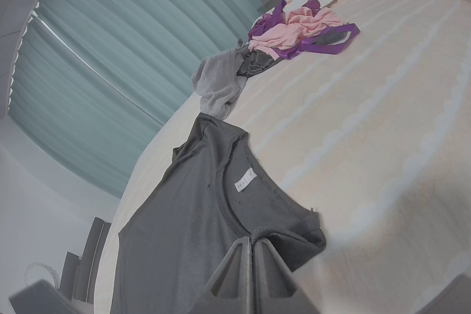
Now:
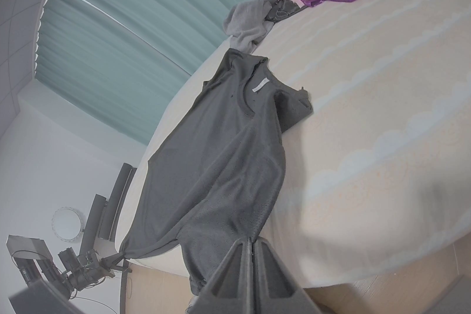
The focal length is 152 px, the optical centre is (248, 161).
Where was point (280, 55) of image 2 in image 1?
[264, 130]
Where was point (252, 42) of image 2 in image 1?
[226, 104]
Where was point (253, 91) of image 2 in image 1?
[237, 188]
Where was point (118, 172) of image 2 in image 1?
[90, 227]
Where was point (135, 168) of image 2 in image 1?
[107, 224]
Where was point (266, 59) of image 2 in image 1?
[247, 135]
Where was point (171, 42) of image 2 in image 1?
[141, 90]
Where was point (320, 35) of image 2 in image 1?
[313, 106]
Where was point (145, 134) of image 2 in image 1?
[116, 186]
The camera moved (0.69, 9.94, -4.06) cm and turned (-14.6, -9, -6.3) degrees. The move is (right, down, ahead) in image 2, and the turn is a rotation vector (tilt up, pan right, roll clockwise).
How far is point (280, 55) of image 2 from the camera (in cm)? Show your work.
Match in image 1: (264, 130)
Lens distortion: too large to triangulate
Estimated depth ~ 24.7 cm
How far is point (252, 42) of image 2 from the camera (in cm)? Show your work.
Match in image 1: (226, 104)
Lens distortion: too large to triangulate
Estimated depth ~ 36.0 cm
